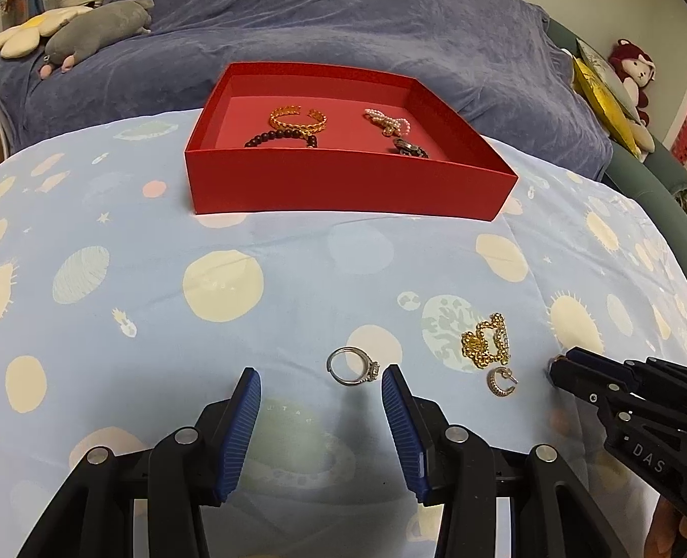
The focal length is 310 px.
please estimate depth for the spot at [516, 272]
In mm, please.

216

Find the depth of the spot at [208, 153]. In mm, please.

160

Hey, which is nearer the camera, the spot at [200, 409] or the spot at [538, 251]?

spot at [200, 409]

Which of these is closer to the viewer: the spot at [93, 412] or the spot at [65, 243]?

spot at [93, 412]

